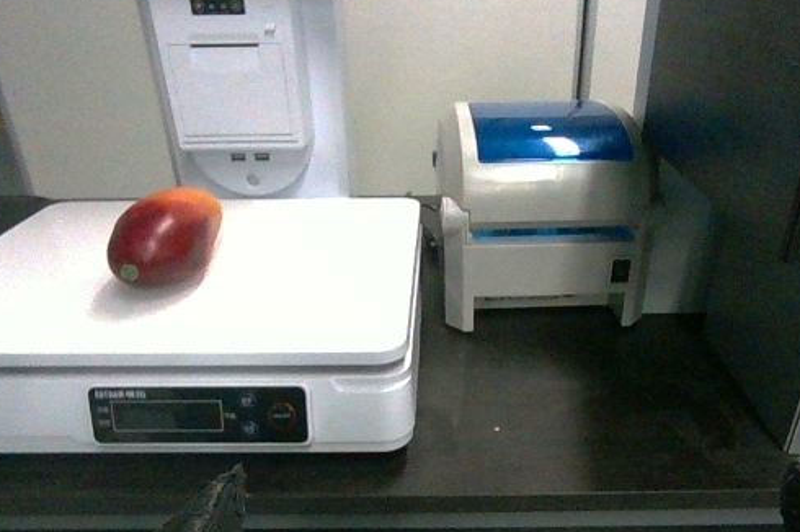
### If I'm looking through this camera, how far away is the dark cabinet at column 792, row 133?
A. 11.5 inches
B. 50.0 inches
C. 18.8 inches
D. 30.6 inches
A

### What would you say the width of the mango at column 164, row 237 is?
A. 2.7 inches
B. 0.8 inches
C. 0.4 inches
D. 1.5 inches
A

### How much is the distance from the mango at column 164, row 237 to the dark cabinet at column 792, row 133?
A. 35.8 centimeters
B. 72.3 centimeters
A

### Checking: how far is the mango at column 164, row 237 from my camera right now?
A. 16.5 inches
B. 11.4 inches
A

